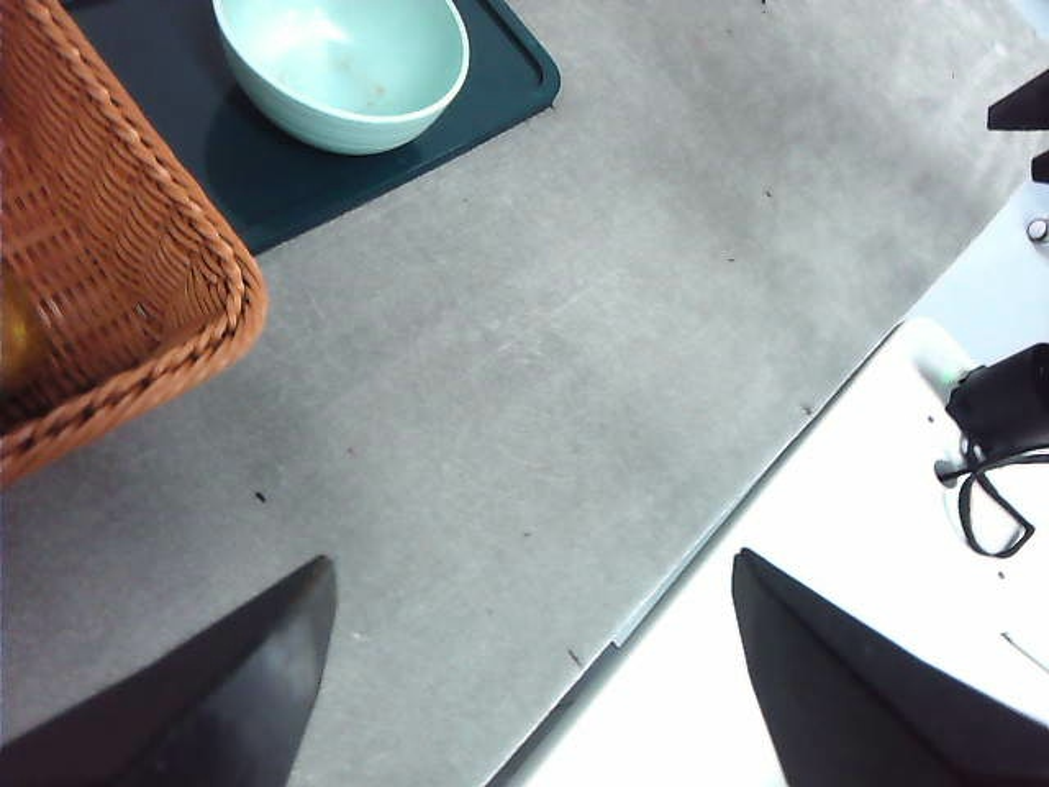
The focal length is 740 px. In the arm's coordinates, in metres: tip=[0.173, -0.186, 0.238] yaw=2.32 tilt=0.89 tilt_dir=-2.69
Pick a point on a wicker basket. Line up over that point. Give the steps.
Wicker basket: at (148, 294)
Going straight down, the gripper lands at: (361, 698)
Gap right in the picture ≈ -0.110 m
Gap up in the picture ≈ 0.152 m
Picture right, in the arm's axes = (cos(yaw), sin(yaw)) = (cos(2.32), sin(2.32)) = (-0.681, 0.732)
Picture up, in the arm's axes = (-sin(yaw), cos(yaw)) = (-0.732, -0.681)
Move = gap right × picture right + gap up × picture up = -0.110 × (-0.681, 0.732) + 0.152 × (-0.732, -0.681) = (-0.036, -0.184) m
Target = tip + move = (0.173, -0.186) + (-0.036, -0.184) = (0.137, -0.370) m
Distance to move = √((-0.036)² + (-0.184)²) = 0.187 m
Lined up before moving (within 0.02 m)? 0.187 ≥ 0.02, so no
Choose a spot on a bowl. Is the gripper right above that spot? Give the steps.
Bowl: at (351, 74)
Going straight down, the gripper lands at: (361, 698)
Gap right in the picture ≈ -0.043 m
Gap up in the picture ≈ 0.319 m
Picture right, in the arm's axes = (cos(yaw), sin(yaw)) = (cos(2.32), sin(2.32)) = (-0.681, 0.732)
Picture up, in the arm's axes = (-sin(yaw), cos(yaw)) = (-0.732, -0.681)
Move = gap right × picture right + gap up × picture up = -0.043 × (-0.681, 0.732) + 0.319 × (-0.732, -0.681) = (-0.204, -0.249) m
Target = tip + move = (0.173, -0.186) + (-0.204, -0.249) = (-0.031, -0.435) m
Distance to move = √((-0.204)² + (-0.249)²) = 0.322 m
Lined up (within 0.02 m)? 0.322 ≥ 0.02, so no
